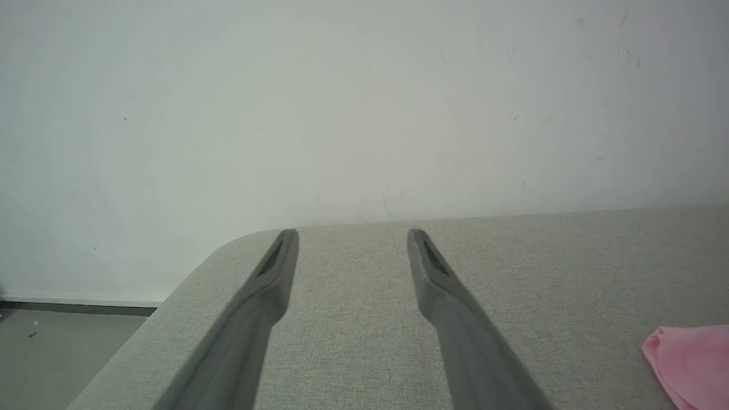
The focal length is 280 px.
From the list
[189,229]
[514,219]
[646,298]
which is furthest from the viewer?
[189,229]

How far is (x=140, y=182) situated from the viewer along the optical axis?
0.661 metres

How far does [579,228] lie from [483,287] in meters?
0.187

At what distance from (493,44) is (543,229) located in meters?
0.293

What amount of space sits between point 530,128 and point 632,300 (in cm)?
33.5

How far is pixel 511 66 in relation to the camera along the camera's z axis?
1.444 feet

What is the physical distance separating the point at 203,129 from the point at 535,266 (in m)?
0.625

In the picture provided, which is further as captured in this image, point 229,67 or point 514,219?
point 229,67

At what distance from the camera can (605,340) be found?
0.205m

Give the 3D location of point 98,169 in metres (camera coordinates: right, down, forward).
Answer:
(-0.646, -0.077, 0.658)

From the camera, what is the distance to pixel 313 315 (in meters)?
0.284

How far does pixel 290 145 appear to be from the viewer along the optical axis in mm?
566

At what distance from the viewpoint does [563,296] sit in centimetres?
25.1

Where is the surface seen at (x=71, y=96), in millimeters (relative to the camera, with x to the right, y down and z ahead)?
(-637, -229, 575)

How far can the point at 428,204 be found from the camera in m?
0.588

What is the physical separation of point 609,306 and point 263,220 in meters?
0.630

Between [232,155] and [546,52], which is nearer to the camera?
[546,52]

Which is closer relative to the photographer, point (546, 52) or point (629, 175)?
point (546, 52)

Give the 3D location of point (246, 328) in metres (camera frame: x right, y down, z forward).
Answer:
(-0.028, 0.031, 0.067)

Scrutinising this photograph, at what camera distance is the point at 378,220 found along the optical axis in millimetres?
627

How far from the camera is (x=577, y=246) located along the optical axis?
0.318 meters

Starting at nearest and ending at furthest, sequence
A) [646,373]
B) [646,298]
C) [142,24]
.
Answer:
[646,373], [646,298], [142,24]

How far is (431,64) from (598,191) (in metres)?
0.404
